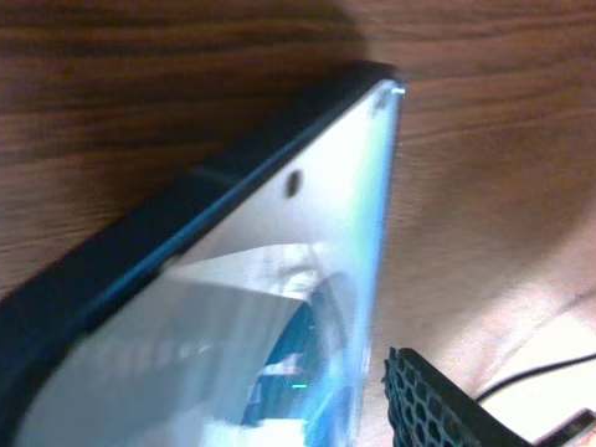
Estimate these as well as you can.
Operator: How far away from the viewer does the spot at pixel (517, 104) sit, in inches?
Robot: Around 4.1 inches.
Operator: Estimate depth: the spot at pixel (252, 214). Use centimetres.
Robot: It's about 7.2 centimetres away.
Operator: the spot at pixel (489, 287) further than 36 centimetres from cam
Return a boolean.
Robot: false
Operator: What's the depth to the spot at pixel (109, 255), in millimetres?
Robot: The depth is 67 millimetres.
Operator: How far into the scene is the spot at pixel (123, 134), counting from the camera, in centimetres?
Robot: 6.3 centimetres from the camera.
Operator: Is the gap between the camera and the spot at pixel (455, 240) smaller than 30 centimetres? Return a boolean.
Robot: true
